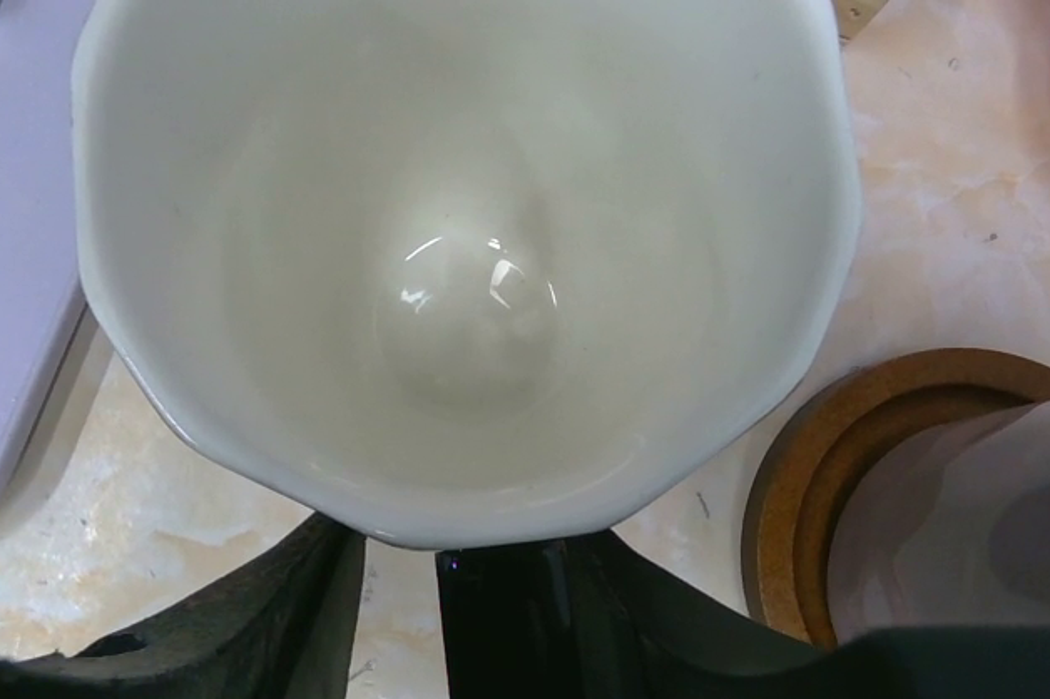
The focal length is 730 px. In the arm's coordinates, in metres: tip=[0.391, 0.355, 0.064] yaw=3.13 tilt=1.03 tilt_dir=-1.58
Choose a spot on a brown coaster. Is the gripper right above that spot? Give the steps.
Brown coaster: at (942, 385)
Going straight down, the gripper lands at: (461, 509)
Offset right in the picture ≈ 0.125 m
Offset up in the picture ≈ 0.032 m
Picture right, in the arm's axes = (cos(yaw), sin(yaw)) = (cos(3.13), sin(3.13)) = (-1.000, 0.012)
Picture up, in the arm's axes = (-sin(yaw), cos(yaw)) = (-0.012, -1.000)
Move = offset right × picture right + offset up × picture up = 0.125 × (-1.000, 0.012) + 0.032 × (-0.012, -1.000) = (-0.125, -0.030) m
New position = tip + move = (0.391, 0.355) + (-0.125, -0.030) = (0.266, 0.325) m
Distance to move = √((-0.125)² + (-0.030)²) = 0.129 m
Lined up (within 0.02 m)? 0.129 ≥ 0.02, so no
